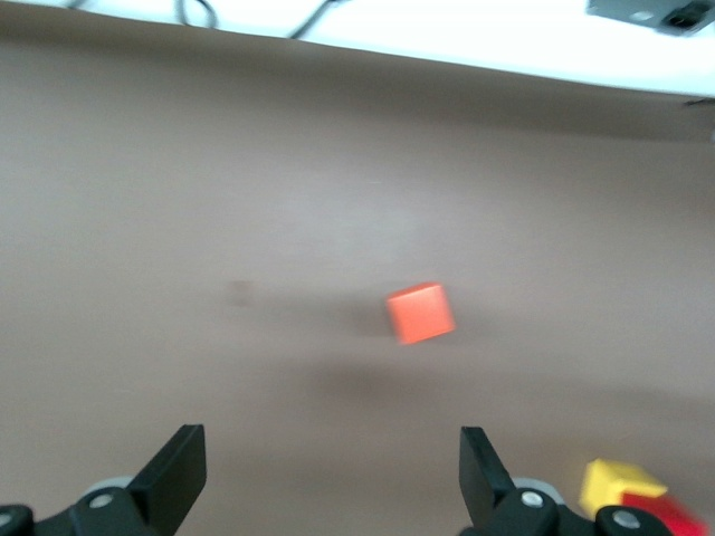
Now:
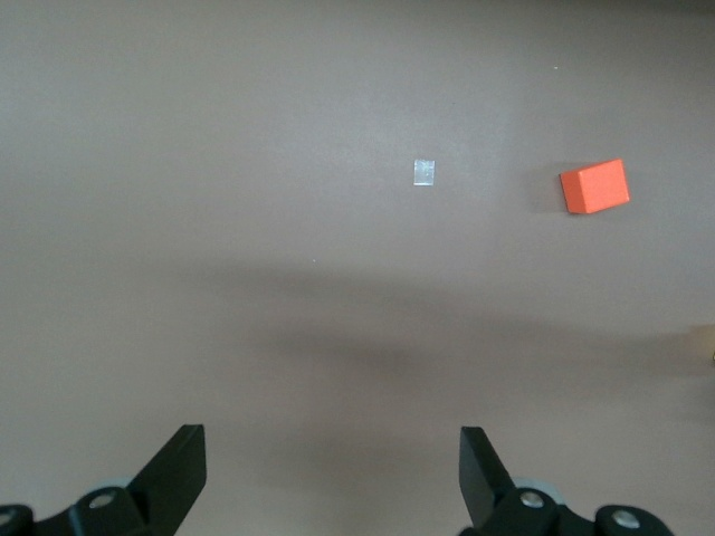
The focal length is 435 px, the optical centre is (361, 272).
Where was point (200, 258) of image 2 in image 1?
out of view
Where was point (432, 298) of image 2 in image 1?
[255, 437]
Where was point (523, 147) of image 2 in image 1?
[344, 272]
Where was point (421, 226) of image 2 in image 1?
[239, 357]
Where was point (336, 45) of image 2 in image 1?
[141, 169]
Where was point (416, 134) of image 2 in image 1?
[228, 259]
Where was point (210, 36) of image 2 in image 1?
[9, 161]
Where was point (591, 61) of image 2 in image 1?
[410, 182]
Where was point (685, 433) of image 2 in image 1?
out of view
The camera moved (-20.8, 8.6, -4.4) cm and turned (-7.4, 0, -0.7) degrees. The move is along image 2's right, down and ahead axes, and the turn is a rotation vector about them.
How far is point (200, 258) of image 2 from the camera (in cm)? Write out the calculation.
Match in image 1: out of view, so can't triangulate
Depth by eye ≈ 54.0 cm
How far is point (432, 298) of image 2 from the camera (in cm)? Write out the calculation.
Match in image 1: (255, 437)
Lens distortion: small
Without the rotation = (255, 437) rotated by (7.4, 0, 0.7) degrees = (258, 374)
Shift in x = 258 - 432 = -174 px
Pixels from centre = 258 - 361 = -103 px
Depth = (focal length · move right - pixels from centre · move ahead) / shift = (435 · (-20.8) - (-103) · (-4.4)) / (-174) = (-9048 - 453.2) / (-174) = -9501.2 / (-174) = 54.6 cm
